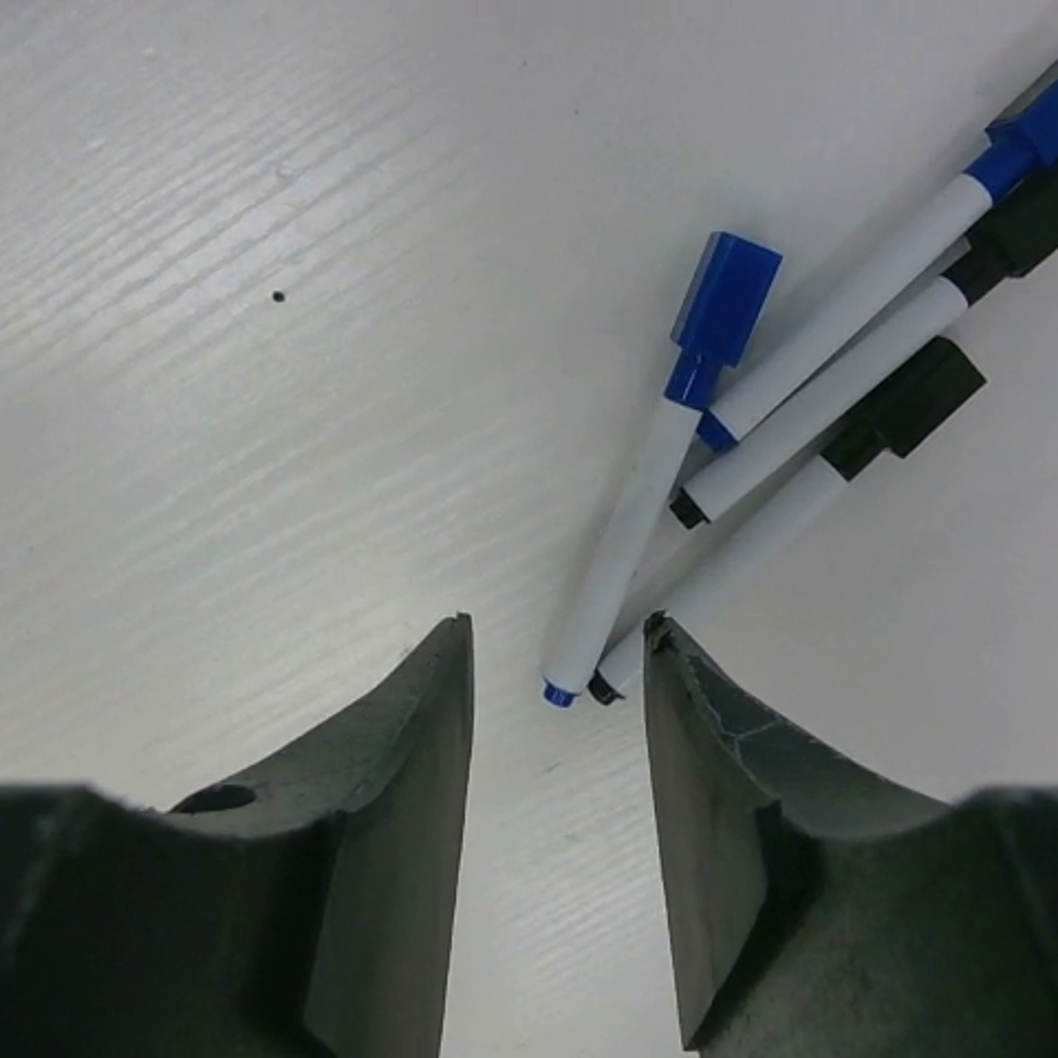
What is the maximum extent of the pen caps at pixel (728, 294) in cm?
2.3

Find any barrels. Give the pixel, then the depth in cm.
(629, 541), 18.2 centimeters

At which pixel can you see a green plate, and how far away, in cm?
Not visible.

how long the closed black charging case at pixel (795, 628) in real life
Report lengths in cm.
No closed black charging case in view.

